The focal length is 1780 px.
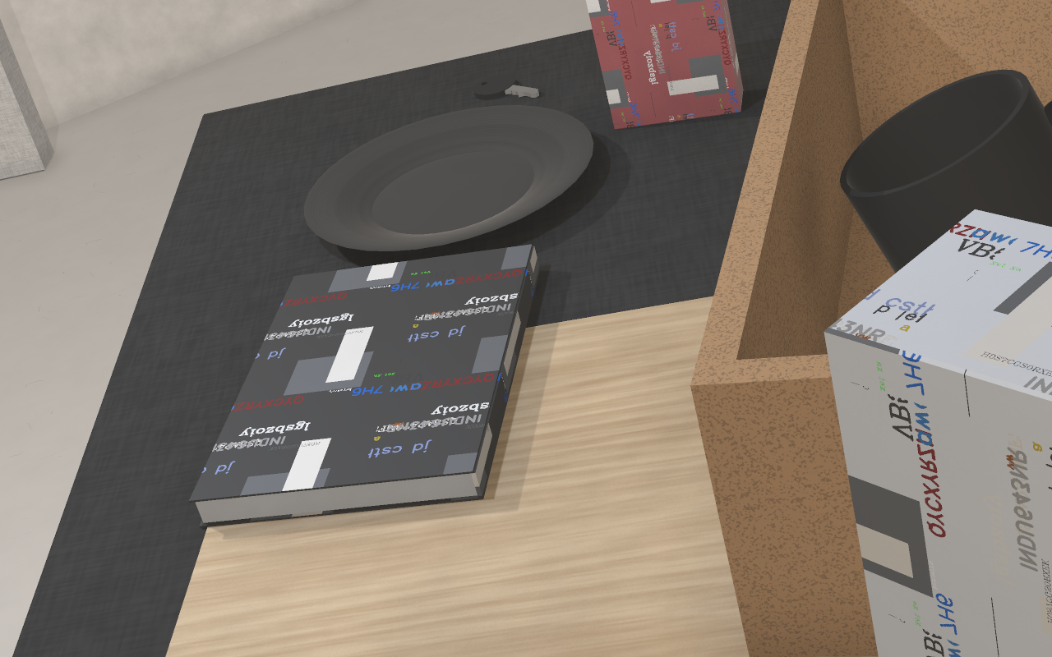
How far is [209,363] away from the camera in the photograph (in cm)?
91.5

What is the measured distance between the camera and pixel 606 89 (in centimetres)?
102.6

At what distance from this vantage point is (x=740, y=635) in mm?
652

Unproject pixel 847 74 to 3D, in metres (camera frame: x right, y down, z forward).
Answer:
(0.163, -0.129, 0.904)

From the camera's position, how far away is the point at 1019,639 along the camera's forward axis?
15.61 inches

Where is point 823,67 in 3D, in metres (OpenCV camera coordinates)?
(0.137, -0.121, 0.822)

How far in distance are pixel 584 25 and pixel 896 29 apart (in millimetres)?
2148

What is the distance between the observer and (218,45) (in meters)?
3.282

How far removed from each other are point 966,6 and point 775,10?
0.256 metres

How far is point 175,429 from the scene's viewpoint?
867 millimetres

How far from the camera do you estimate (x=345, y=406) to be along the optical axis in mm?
818

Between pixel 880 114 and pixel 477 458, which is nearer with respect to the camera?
pixel 477 458

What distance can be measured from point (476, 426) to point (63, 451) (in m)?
1.552

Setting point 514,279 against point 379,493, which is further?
point 514,279

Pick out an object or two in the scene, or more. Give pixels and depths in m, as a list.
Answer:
- book (375, 391): 0.824 m

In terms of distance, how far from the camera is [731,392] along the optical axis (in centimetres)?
57.8

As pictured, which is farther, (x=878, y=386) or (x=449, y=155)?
(x=449, y=155)

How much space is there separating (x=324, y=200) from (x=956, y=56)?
358 mm
